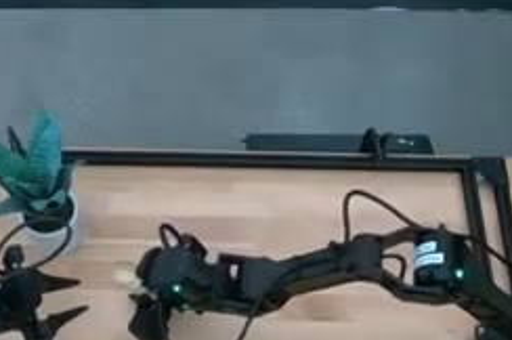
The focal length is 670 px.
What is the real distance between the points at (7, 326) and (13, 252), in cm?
10.7
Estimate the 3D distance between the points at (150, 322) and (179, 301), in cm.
5.4
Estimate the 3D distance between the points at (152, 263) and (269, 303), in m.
0.190
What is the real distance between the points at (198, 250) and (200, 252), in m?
0.006
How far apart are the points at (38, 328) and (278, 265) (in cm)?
34.4
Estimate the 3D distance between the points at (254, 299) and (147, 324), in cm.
18.7
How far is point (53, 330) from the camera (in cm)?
93.8
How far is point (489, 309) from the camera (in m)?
0.829
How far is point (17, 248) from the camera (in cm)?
96.1
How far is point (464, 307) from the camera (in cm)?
83.5
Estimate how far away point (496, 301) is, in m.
0.838
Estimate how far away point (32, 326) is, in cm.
94.4
